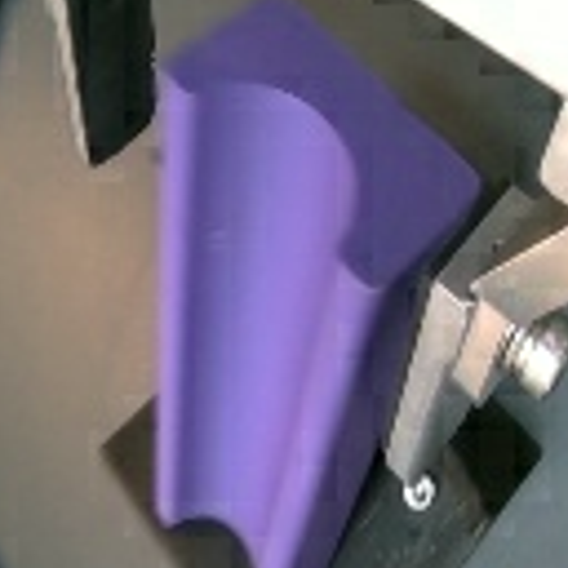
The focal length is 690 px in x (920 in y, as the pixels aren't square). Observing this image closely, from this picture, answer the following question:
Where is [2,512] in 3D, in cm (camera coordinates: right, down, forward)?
(-14.9, 9.1, 34.8)

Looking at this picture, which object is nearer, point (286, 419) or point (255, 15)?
point (255, 15)

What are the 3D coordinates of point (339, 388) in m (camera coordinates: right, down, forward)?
(0.011, 0.016, 0.141)

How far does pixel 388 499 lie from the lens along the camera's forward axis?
243 mm

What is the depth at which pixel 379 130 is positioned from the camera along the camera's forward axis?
5.65 inches

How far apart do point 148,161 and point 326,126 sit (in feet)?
0.564

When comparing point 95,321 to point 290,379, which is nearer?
point 290,379

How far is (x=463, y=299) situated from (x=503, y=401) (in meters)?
0.126

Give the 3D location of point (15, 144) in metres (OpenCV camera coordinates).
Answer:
(-0.133, -0.052, 0.339)

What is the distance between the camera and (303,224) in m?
0.157

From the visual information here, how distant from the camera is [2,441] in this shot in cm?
34.7

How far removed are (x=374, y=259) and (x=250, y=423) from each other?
0.314 ft

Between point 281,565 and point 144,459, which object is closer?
point 281,565

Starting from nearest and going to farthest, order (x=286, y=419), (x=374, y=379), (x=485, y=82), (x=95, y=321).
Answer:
(x=374, y=379)
(x=286, y=419)
(x=485, y=82)
(x=95, y=321)

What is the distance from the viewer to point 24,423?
1.111ft

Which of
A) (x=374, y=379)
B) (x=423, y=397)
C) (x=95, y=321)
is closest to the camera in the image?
(x=423, y=397)

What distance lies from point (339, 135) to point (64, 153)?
8.51 inches

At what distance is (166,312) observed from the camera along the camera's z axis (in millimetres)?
183

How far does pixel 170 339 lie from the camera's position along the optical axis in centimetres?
18.9

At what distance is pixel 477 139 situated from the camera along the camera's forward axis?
0.780ft

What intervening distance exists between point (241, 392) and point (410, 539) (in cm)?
7.8

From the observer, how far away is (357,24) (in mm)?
257

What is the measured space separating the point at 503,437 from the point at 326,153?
0.105m
